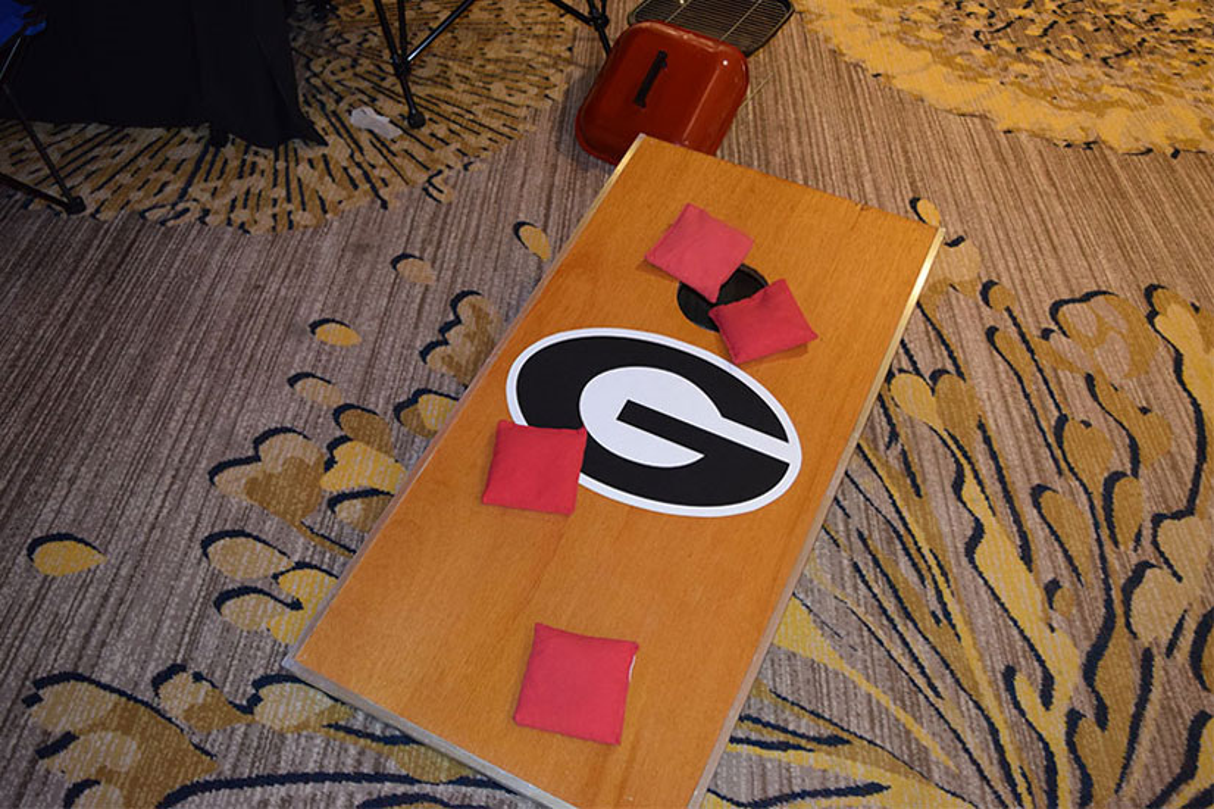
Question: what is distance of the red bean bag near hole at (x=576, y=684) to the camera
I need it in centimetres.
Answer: 154.5 cm

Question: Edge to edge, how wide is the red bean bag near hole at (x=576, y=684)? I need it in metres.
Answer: 0.150 m

